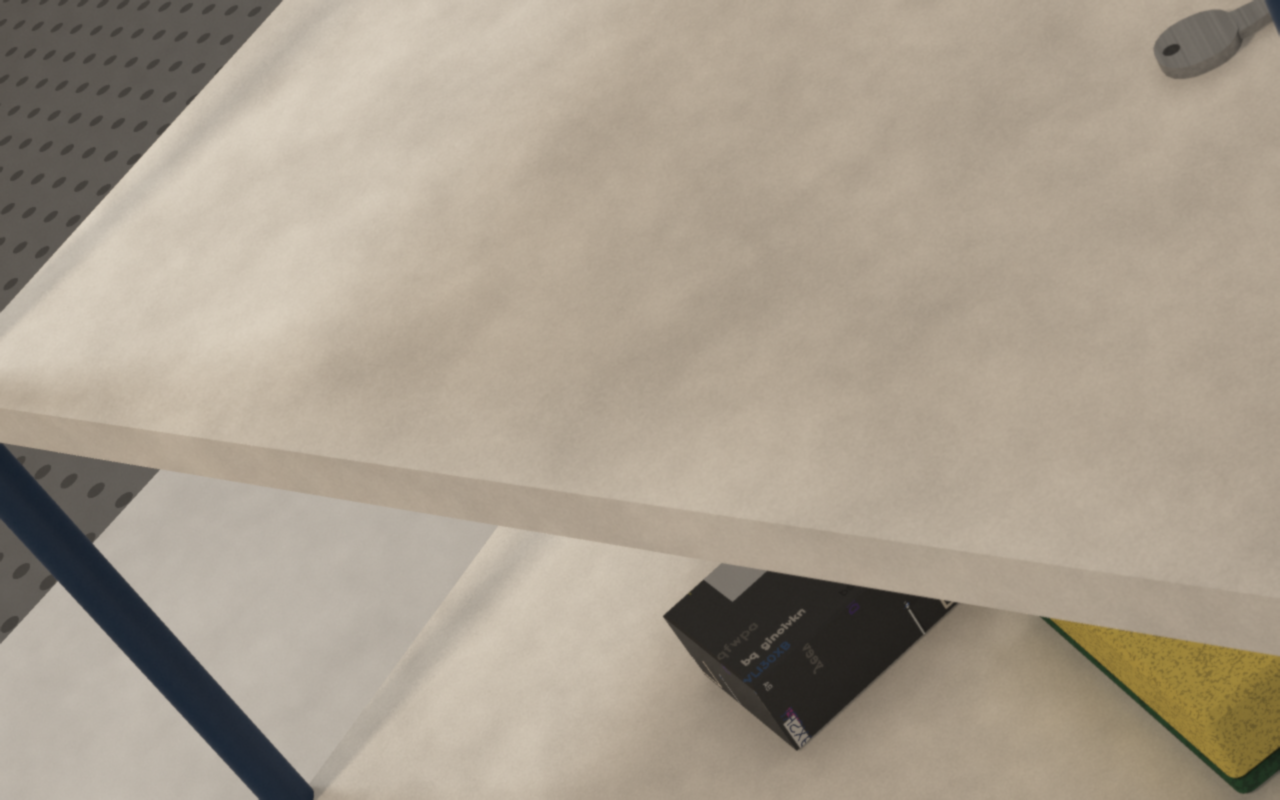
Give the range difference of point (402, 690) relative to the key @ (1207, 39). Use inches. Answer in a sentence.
That's about 12.3 inches.
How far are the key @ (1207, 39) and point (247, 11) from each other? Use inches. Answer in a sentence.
I get 107.2 inches.
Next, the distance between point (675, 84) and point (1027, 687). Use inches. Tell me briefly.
Around 8.0 inches, point to point.
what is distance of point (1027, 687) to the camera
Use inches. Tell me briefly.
Maybe 27.7 inches.
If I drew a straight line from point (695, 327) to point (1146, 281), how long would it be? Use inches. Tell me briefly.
Straight line: 4.3 inches.
